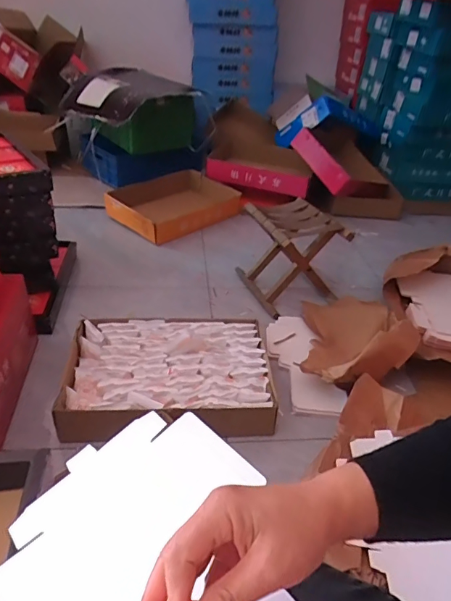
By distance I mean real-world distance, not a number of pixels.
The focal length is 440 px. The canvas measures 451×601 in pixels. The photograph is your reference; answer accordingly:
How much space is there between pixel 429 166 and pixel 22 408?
206.1cm

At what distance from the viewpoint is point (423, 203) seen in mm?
2260

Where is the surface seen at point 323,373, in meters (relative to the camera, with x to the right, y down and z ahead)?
(0.231, 0.173, 1.042)

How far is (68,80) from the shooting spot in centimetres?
240.9

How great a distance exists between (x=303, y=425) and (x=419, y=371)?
0.344m

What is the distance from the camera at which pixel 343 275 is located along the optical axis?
61.22 inches

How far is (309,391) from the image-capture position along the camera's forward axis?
112.7 cm

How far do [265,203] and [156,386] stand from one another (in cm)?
132.6

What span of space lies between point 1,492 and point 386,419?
0.781 metres

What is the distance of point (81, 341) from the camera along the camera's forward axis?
1.091 metres

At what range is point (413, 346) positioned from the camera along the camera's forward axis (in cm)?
117.7

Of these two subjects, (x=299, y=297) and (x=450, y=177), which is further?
(x=450, y=177)

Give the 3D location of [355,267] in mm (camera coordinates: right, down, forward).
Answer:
(470, -119, 1604)

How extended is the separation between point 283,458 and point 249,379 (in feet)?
0.614

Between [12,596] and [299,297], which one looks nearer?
[12,596]

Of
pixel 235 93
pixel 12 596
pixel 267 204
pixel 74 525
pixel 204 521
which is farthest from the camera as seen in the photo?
pixel 235 93

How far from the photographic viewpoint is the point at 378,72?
2.257 metres

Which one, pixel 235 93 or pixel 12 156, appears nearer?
pixel 12 156

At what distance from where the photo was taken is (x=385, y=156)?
228.3 cm

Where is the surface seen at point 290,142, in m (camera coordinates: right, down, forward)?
(0.292, -0.712, 1.996)

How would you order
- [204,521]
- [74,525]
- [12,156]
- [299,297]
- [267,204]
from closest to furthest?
[204,521] → [74,525] → [12,156] → [299,297] → [267,204]

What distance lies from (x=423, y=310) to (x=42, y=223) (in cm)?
114.6

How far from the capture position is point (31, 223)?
1.158 meters
